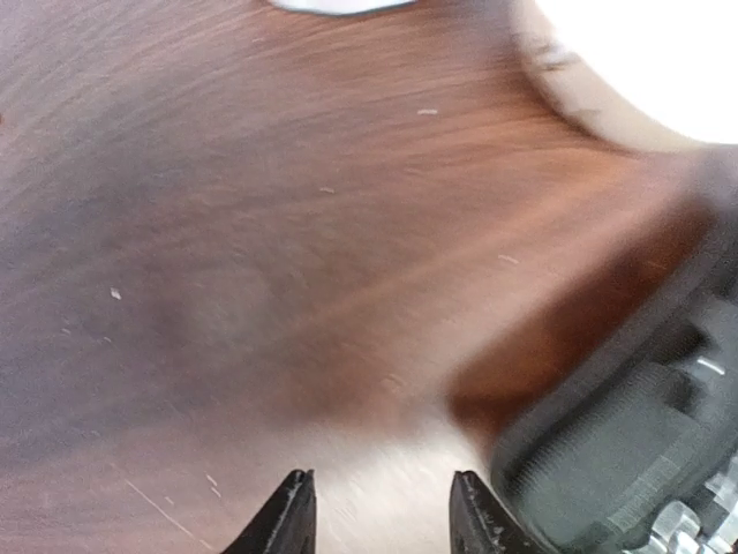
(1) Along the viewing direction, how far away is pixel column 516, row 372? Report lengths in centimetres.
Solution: Looks like 15.0 cm.
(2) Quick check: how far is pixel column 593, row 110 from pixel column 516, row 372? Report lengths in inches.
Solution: That's roughly 4.2 in.
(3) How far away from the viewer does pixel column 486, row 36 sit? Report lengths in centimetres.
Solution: About 15.6 cm from the camera.
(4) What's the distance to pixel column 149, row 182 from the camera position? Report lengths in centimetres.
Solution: The camera is 15.2 cm from pixel column 149, row 182.
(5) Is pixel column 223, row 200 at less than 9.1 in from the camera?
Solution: Yes.
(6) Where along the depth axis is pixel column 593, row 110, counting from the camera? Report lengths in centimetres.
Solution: It's 11.6 cm away.
